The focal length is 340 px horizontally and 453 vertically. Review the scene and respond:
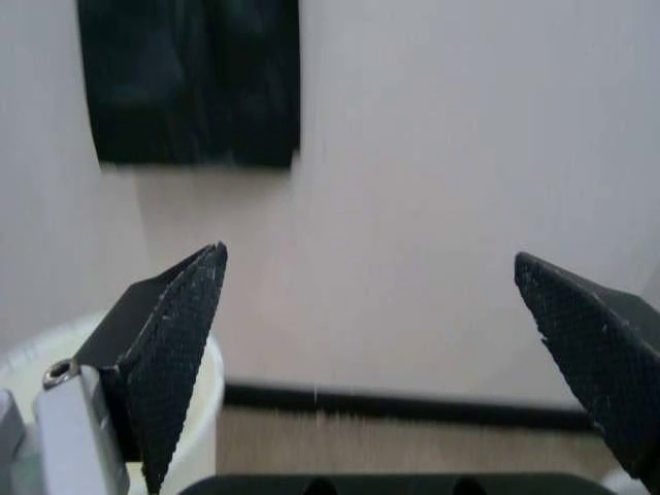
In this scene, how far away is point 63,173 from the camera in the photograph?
1.985 feet

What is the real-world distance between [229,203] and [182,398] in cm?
55.7

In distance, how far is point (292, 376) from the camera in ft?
2.359

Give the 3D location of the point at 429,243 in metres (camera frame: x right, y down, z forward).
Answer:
(0.192, -0.008, 0.630)

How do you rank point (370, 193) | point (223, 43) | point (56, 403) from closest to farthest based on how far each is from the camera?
point (56, 403) < point (223, 43) < point (370, 193)

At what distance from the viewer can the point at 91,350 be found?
0.072 meters

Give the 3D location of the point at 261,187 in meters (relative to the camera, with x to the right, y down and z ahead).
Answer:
(-0.120, -0.085, 0.609)

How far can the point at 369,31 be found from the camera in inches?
21.13

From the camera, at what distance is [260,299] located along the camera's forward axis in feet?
2.195

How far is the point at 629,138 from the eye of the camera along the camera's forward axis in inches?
22.43

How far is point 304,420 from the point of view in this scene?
2.390 feet

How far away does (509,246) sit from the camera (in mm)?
626

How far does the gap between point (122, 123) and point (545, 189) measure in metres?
0.714

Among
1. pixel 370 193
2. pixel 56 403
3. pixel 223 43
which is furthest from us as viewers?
pixel 370 193

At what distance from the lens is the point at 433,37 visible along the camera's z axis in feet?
1.759

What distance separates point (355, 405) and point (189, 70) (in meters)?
0.584

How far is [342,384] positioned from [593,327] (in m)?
0.672

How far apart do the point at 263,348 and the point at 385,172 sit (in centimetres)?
36.4

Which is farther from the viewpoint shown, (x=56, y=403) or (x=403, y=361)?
(x=403, y=361)

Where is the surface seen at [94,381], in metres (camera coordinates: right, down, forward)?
(-0.046, 0.019, 0.065)

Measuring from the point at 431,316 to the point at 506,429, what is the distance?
0.886 feet

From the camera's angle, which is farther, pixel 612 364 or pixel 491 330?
pixel 491 330

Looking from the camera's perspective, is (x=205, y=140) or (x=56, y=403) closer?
(x=56, y=403)
